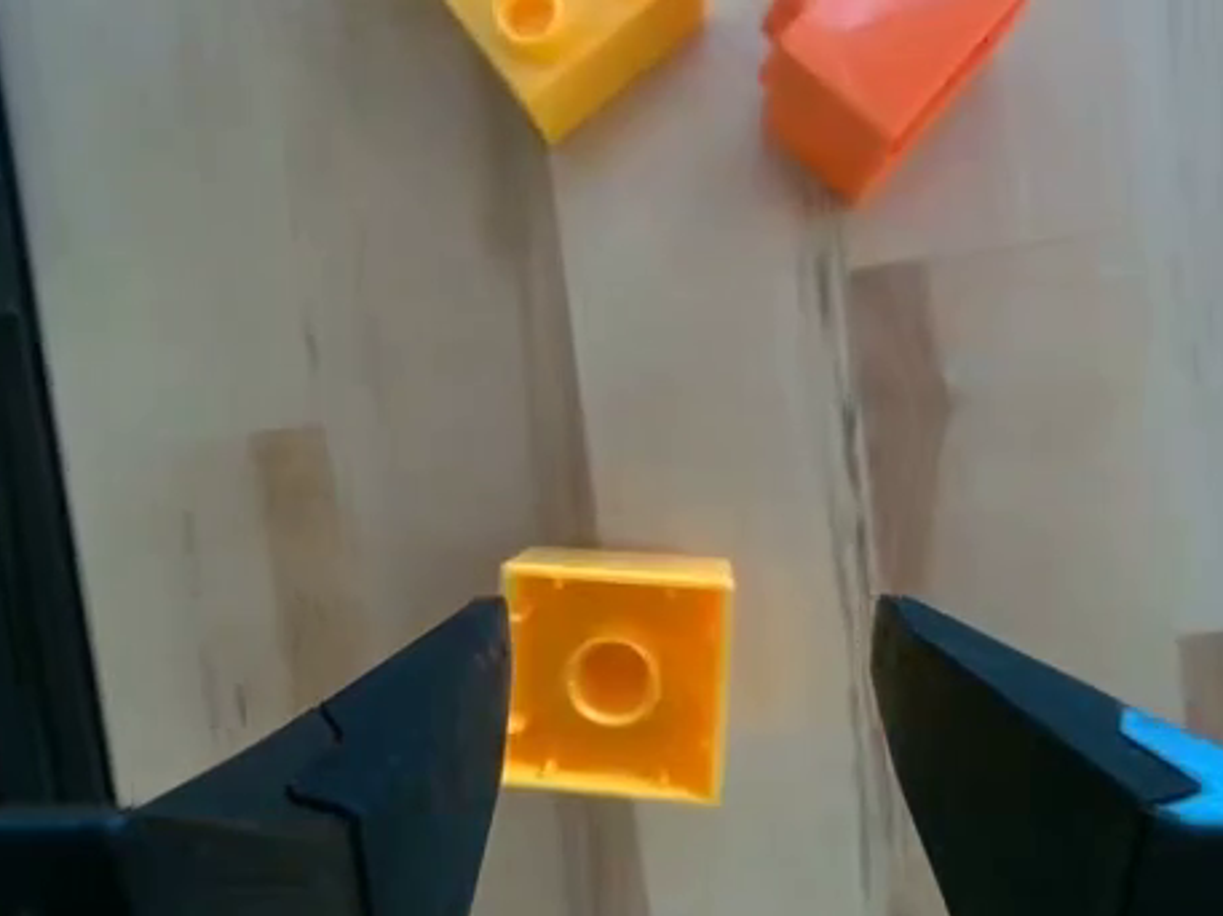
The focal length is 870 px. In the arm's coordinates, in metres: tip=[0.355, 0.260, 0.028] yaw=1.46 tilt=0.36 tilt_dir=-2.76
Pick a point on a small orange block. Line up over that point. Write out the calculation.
Small orange block: pixel (622, 614)
Spot straight below the gripper: (710, 613)
Gap right in the image ≈ -0.013 m
Gap up in the image ≈ 0.000 m
Image right, in the arm's axes = (cos(yaw), sin(yaw)) = (cos(1.46), sin(1.46)) = (0.111, 0.994)
Image up, in the arm's axes = (-sin(yaw), cos(yaw)) = (-0.994, 0.111)
Move = gap right × image right + gap up × image up = -0.013 × (0.111, 0.994) + 0.000 × (-0.994, 0.111) = (-0.001, -0.013) m
Target = tip + move = (0.355, 0.260) + (-0.001, -0.013) = (0.354, 0.247) m
Length of the move = √((-0.001)² + (-0.013)²) = 0.013 m
Lined up to begin with (within 0.02 m)? 0.013 < 0.02, so yes
